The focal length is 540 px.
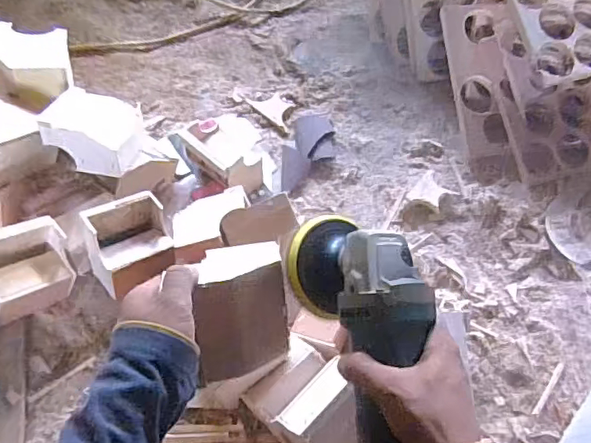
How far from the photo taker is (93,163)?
800 mm

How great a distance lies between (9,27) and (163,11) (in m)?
0.321

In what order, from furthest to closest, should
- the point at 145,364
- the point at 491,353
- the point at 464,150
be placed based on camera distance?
the point at 464,150
the point at 491,353
the point at 145,364

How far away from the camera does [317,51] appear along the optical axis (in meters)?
1.073

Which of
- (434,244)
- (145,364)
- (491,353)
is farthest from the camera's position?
(434,244)

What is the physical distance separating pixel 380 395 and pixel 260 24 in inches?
36.11

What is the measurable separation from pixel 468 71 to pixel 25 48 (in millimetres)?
703

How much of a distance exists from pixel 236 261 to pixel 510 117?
0.630 m

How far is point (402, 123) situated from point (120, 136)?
0.468 metres

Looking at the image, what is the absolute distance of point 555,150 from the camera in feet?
2.924

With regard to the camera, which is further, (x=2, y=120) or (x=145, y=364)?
(x=2, y=120)

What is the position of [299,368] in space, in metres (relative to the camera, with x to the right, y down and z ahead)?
(0.007, 0.178, 0.644)

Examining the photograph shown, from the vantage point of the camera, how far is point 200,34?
3.636 feet

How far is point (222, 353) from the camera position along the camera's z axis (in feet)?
1.512

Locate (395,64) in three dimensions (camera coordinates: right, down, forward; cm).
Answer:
(19.9, -30.2, 105.5)

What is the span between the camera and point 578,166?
89.0 centimetres

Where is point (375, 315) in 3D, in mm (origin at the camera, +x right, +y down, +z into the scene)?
(62, 71, 400)

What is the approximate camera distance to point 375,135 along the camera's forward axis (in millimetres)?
956

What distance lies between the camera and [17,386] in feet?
2.358

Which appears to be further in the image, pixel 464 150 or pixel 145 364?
pixel 464 150

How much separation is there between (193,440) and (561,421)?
485 mm

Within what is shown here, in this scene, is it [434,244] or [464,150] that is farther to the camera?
[464,150]

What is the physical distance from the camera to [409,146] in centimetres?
93.2
